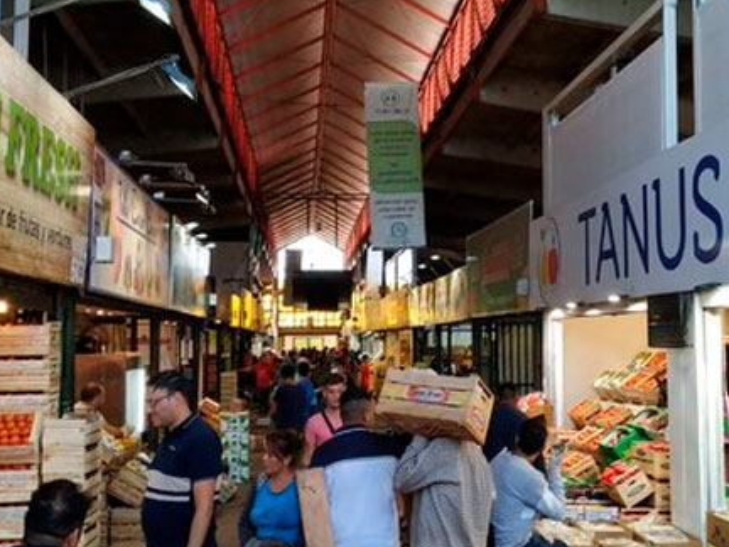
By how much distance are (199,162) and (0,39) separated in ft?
49.7

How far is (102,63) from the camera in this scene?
13.1 metres

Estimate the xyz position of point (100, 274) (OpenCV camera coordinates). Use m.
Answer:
(-2.37, 0.01, 8.89)

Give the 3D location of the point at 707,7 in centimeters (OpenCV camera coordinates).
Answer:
(248, -192, 677)

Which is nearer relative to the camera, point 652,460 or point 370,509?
point 370,509

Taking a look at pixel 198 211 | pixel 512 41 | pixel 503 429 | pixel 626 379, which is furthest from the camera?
pixel 198 211

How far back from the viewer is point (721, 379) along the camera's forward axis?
22.5 feet

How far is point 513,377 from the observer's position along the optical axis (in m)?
15.6

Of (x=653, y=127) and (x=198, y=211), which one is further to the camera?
(x=198, y=211)

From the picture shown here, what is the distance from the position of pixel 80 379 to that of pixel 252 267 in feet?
55.0

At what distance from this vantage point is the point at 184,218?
26517mm

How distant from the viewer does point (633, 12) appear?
10.8 metres

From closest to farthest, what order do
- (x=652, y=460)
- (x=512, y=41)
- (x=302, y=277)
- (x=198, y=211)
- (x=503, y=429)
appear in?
(x=503, y=429), (x=652, y=460), (x=512, y=41), (x=198, y=211), (x=302, y=277)

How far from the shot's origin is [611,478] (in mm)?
8867

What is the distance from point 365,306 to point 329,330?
2653 centimetres

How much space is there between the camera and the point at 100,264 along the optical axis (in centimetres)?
884

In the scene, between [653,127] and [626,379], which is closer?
[653,127]

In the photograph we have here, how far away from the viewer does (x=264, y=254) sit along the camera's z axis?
36.9 m

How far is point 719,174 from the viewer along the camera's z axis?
243 inches

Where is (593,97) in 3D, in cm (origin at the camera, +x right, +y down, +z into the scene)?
(233, -180, 966)

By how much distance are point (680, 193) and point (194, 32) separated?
7649 mm

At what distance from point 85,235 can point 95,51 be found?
5.22m

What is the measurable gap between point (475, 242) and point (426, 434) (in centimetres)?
1160
